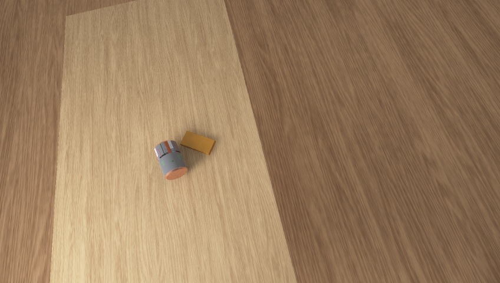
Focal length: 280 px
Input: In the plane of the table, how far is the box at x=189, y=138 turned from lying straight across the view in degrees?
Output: 21°
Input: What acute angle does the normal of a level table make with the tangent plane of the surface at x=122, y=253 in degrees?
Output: 90°
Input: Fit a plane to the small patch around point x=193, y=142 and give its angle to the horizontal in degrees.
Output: 0°
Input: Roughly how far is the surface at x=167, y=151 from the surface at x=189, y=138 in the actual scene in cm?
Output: 10.2 cm
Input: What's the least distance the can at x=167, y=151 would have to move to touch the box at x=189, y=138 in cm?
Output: 1.2 cm
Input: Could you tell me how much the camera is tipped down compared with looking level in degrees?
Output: 67°
